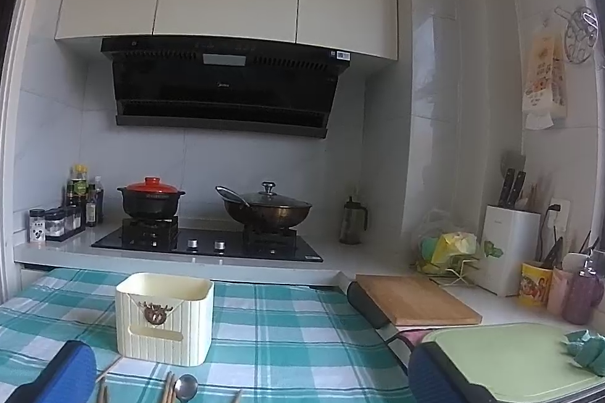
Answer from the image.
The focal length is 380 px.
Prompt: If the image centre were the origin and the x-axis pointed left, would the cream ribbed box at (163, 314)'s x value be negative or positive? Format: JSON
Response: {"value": "positive"}

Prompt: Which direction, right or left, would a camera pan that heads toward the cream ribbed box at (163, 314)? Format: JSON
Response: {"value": "left"}

